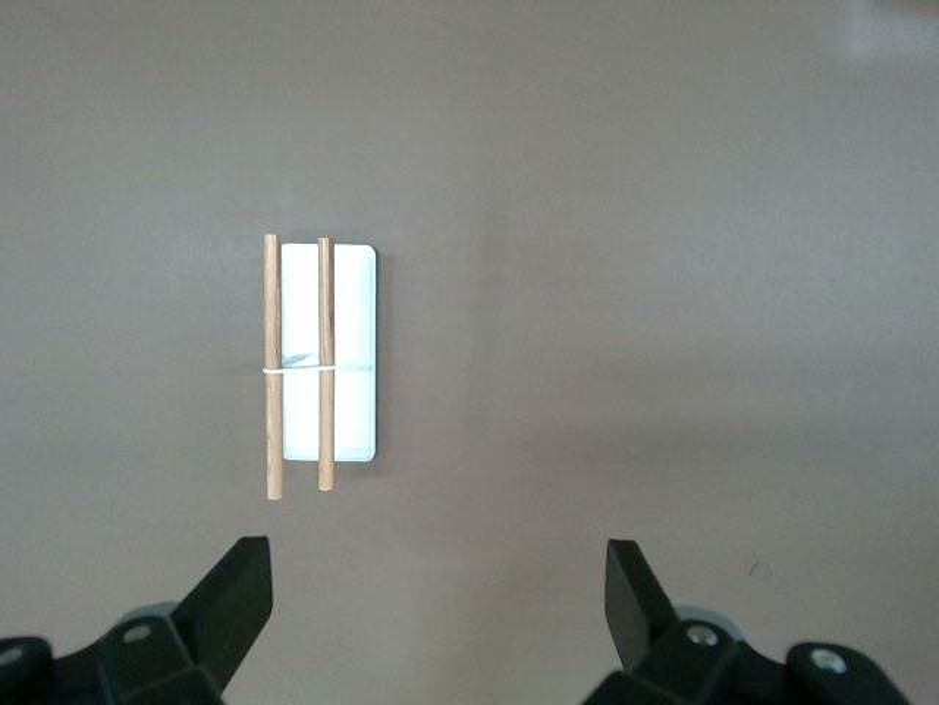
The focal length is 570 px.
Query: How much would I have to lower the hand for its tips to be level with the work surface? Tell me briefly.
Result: The tool tip's height over the work surface is 477 mm.
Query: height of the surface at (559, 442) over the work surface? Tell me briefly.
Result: The surface at (559, 442) is 0 mm above the work surface.
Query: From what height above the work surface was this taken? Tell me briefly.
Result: The lens's height over the work surface is 634 mm.
